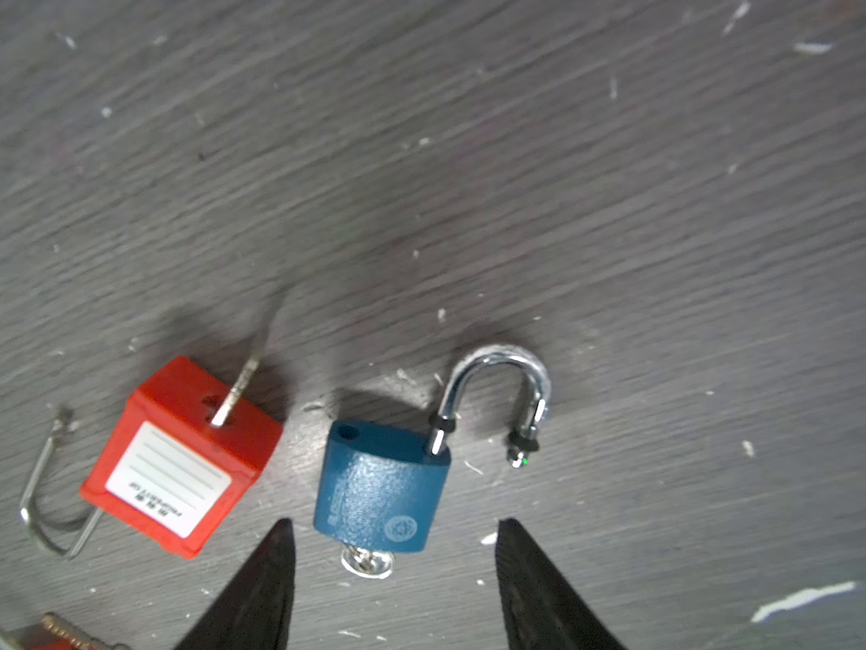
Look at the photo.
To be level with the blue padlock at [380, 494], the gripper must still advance 0.01 meters.
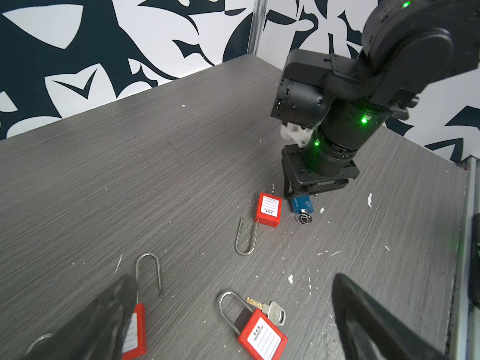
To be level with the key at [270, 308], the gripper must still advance 0.10 meters.
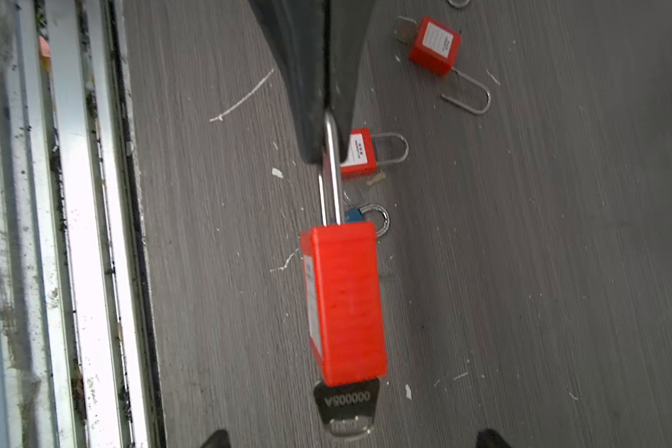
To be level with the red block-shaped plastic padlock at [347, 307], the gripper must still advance 0.02 meters.
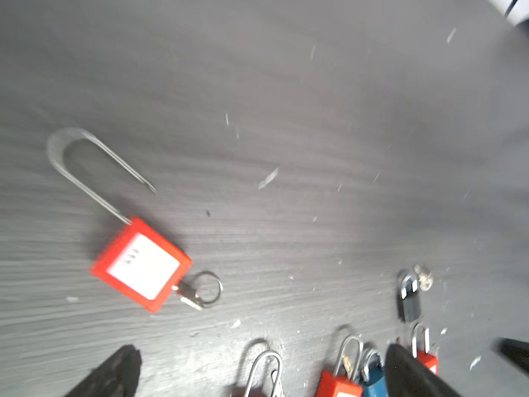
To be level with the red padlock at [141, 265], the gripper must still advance 0.07 meters.
